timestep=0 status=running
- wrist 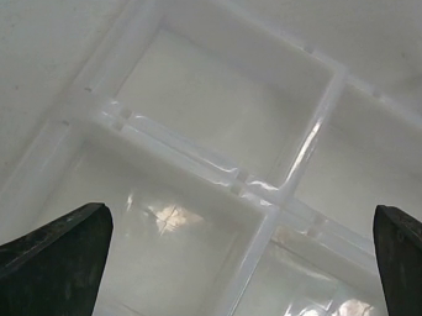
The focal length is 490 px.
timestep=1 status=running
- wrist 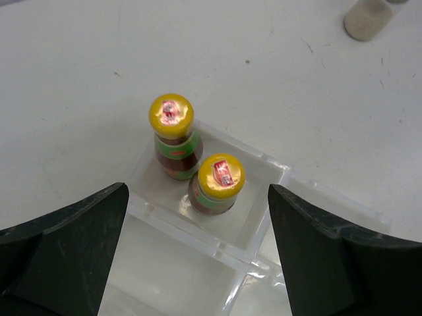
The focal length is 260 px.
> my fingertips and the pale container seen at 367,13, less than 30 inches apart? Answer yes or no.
Yes
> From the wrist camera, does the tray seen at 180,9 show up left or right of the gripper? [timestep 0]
Left, judging by the image.
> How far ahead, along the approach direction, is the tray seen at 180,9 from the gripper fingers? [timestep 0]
About 10.2 inches.
